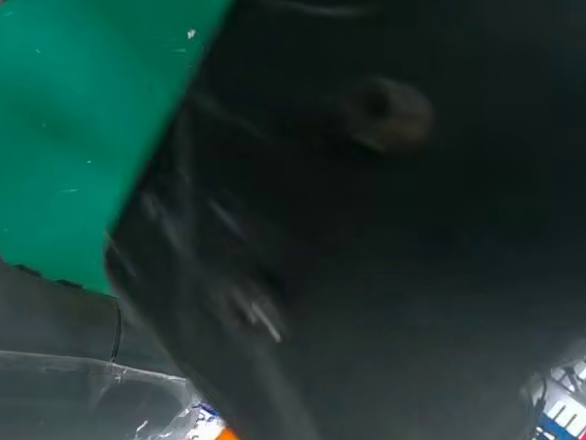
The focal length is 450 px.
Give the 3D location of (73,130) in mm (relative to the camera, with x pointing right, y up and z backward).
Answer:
(-107, 44, -209)

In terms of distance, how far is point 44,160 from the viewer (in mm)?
207

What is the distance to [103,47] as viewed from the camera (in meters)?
0.201

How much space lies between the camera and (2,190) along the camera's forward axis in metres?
0.201

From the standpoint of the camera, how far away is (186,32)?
22.3 cm

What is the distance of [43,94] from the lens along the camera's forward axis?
0.637ft

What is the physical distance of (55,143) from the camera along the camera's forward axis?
0.207 metres

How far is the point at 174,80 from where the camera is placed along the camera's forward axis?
0.757 feet

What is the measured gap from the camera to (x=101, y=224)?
242mm

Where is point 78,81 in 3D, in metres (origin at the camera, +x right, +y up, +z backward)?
(-0.101, 0.065, -0.201)

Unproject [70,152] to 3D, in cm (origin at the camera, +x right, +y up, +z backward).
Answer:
(-11.1, 3.4, -21.3)

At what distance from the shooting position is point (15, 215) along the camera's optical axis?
21.0cm
